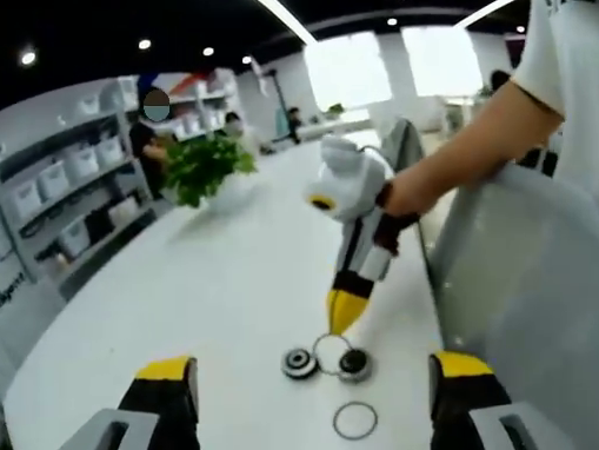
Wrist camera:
When the point at <306, 242> and the point at <294, 140> are compared by distance to the camera, the closer is the point at <306, 242>.
From the lens, the point at <398, 74> is about 4.1 m away.
From the viewpoint, the point at <119, 88> is farther than the point at <206, 295> by approximately 1.4 m.
Measured in 3D, the distance from the point at <291, 164> to the point at <294, 140> is 1.0 m.
Relative to the camera, the point at <291, 164> sits at a depth of 1.3 m.
